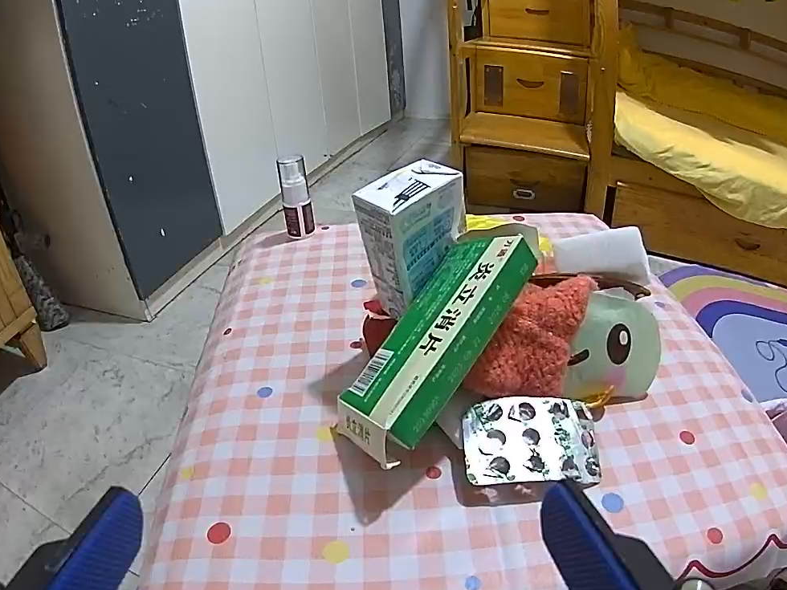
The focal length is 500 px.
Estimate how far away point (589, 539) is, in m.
0.084
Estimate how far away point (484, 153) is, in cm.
147.0
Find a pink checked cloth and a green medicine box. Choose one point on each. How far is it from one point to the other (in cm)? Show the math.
Pink checked cloth: pixel (279, 495), depth ≈ 29.6 cm
Green medicine box: pixel (434, 343), depth ≈ 26.9 cm
Gap across the image ≈ 12.9 cm
Depth gap = 29.6 - 26.9 = 2.7 cm
Distance = sqrt(gap across the image^2 + depth gap^2) = sqrt(12.9^2 + 2.7^2) = 13.2 cm
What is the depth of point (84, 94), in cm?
86.9
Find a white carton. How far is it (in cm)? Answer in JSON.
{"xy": [407, 230], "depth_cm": 30.0}
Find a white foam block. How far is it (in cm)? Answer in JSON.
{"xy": [599, 251], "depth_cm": 31.2}
